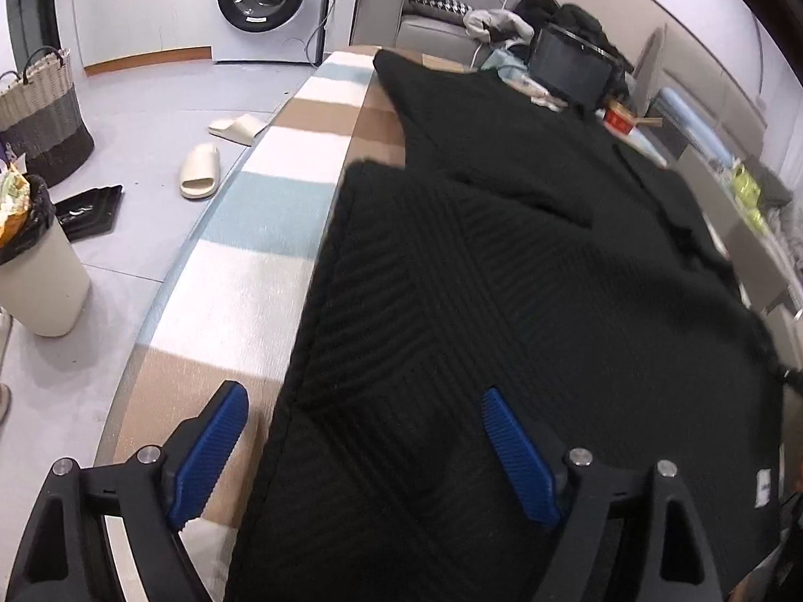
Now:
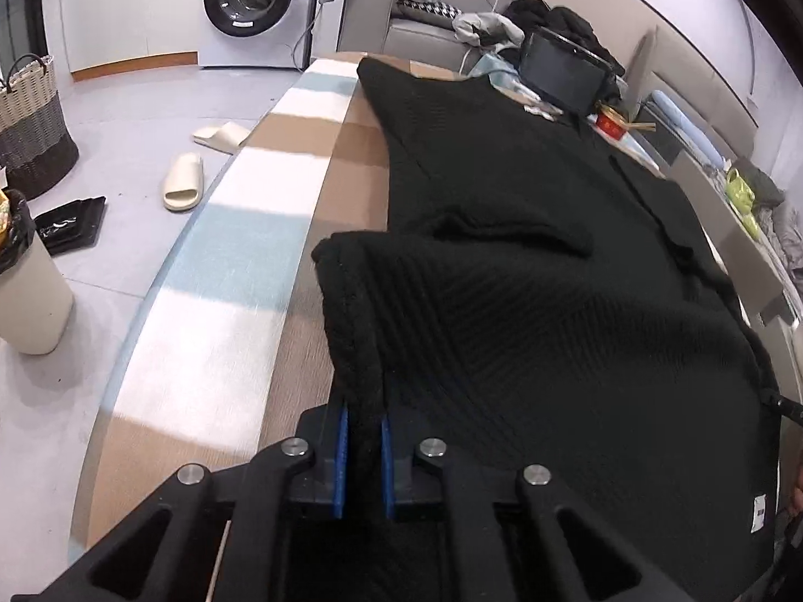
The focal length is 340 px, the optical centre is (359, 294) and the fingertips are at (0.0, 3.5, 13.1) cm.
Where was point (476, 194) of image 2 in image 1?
[484, 168]
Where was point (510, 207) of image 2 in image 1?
[514, 178]
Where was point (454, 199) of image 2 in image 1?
[464, 170]
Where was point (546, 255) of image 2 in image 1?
[547, 219]
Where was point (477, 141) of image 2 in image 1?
[485, 124]
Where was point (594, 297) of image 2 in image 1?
[598, 249]
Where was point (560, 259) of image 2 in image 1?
[564, 221]
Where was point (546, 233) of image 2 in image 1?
[549, 204]
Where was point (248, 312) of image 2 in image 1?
[280, 259]
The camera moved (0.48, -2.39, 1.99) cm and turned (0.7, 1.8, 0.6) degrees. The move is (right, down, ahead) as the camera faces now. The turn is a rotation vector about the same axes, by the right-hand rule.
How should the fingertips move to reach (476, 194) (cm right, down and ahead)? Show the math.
Same point in image 1: (484, 168)
Lens distortion: too large to triangulate
Estimated depth ≈ 20.2 cm
Right of the camera ≈ 7.5 cm
Down from the camera ≈ -6.4 cm
Offset = (right, down, depth) - fingertips = (7.5, -6.4, 20.2) - (0.0, 3.5, 13.1) = (7.5, -9.9, 7.1) cm
Between the fingers? no
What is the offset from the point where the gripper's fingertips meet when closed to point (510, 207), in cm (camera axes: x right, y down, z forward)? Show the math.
Same point in image 1: (514, 178)
Lens distortion: too large to triangulate
Estimated depth ≈ 19.7 cm
Right of the camera ≈ 9.7 cm
Down from the camera ≈ -5.6 cm
Offset = (right, down, depth) - fingertips = (9.7, -5.6, 19.7) - (0.0, 3.5, 13.1) = (9.7, -9.1, 6.6) cm
Between the fingers? no
